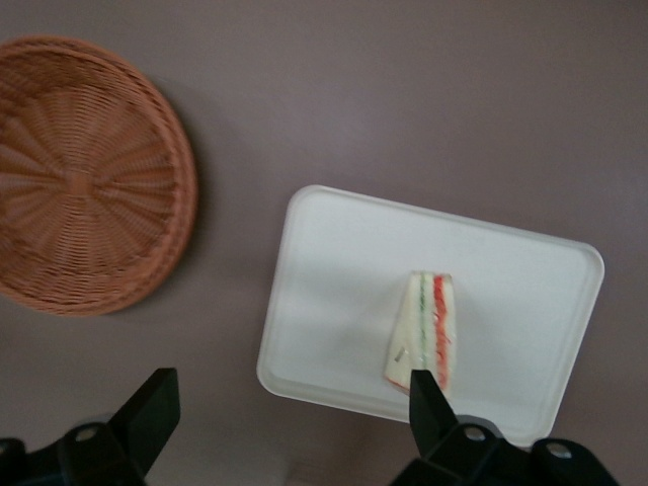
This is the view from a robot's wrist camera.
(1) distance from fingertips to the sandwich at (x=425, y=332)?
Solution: 33.7 cm
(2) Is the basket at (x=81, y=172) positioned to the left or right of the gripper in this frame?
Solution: left
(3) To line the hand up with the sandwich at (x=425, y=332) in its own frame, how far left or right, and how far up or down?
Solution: 13.3 cm right, then 9.9 cm down
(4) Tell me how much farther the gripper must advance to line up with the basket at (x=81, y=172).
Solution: 30.8 cm
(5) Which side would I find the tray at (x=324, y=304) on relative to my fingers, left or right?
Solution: right
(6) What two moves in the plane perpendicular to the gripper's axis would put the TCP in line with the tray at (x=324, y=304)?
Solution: 1.1 cm right, then 6.8 cm down
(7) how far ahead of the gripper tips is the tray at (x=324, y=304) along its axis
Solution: 31.0 cm
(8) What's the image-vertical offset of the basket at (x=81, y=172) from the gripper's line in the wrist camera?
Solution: 9.0 cm up
